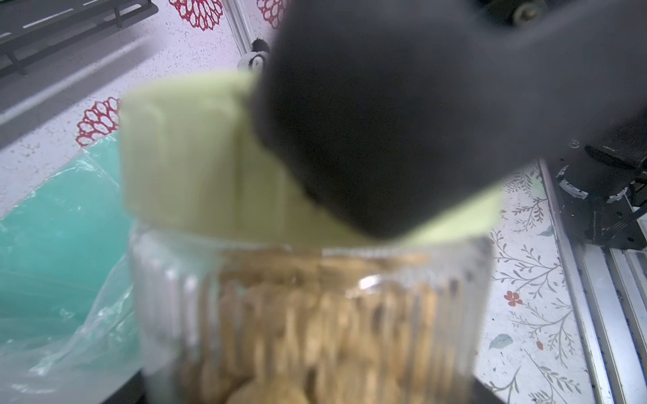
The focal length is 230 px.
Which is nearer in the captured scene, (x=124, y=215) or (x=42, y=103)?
(x=124, y=215)

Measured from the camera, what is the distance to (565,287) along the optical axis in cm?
29.2

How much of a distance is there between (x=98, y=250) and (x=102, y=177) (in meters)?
0.076

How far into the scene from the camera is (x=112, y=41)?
1.454 ft

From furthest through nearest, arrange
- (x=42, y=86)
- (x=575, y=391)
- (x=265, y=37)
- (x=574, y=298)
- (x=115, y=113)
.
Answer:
1. (x=265, y=37)
2. (x=115, y=113)
3. (x=42, y=86)
4. (x=574, y=298)
5. (x=575, y=391)

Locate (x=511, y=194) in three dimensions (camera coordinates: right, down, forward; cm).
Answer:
(34.7, -0.8, 38.4)

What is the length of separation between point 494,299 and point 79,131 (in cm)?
71.6

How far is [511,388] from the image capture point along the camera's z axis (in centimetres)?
24.5

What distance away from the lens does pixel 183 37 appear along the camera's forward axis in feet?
1.876

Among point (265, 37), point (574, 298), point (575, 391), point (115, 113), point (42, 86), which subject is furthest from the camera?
point (265, 37)

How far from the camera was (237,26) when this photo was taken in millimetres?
695

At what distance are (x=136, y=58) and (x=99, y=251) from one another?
0.443 m

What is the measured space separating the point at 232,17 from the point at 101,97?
1.461 ft

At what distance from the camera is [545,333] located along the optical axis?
26.6 centimetres

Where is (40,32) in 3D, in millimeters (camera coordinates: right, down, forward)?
(-366, -216, 309)

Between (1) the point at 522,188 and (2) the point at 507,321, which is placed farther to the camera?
(1) the point at 522,188

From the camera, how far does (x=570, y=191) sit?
35.1cm

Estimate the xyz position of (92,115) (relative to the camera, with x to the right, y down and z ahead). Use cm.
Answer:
(-40.6, -15.0, 42.8)

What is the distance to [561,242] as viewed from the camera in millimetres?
324

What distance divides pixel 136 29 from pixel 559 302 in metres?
0.845

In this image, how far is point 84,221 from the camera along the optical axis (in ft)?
0.764

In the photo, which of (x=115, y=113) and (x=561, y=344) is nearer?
(x=561, y=344)

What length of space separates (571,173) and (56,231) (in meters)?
0.685
